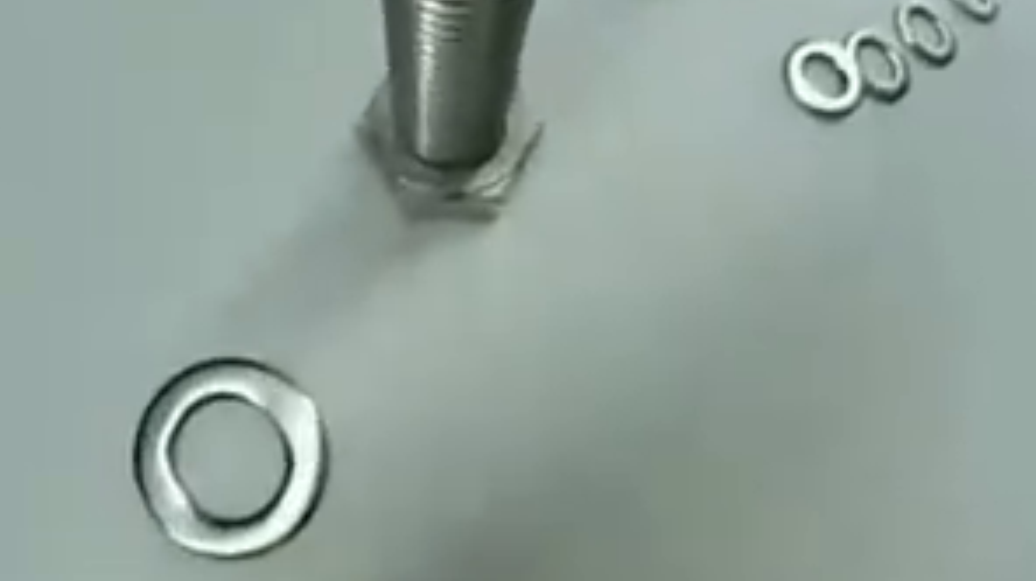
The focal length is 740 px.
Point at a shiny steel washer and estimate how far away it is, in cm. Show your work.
Location: (218, 383)
Edges: (231, 362), (231, 558)
Size in the image = 558 - 362 = 196 px
Real size ~ 3.5 cm
Depth = focal length * real size / size in the image = 740 * 3.5 / 196 = 13.2 cm
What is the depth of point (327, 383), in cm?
13.2
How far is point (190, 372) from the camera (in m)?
0.132
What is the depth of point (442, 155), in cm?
12.0
